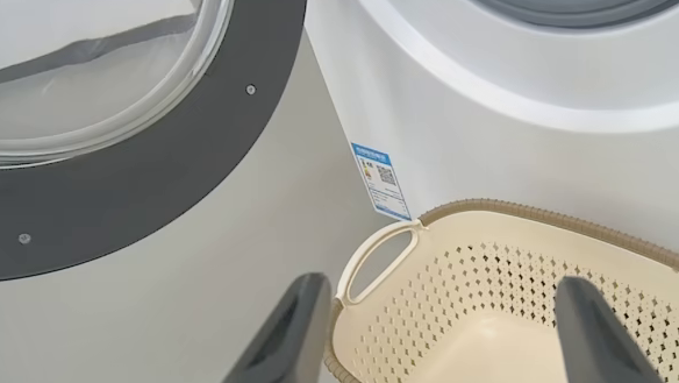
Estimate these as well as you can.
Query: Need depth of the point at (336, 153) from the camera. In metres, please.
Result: 0.870 m
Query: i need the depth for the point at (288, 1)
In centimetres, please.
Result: 46.3 cm
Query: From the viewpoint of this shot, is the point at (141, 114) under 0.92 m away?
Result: Yes
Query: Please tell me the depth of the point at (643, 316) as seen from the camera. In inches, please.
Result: 16.0 in
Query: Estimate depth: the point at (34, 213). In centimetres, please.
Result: 44.4 cm
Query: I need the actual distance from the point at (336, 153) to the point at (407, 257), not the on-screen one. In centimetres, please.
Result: 40.6 cm
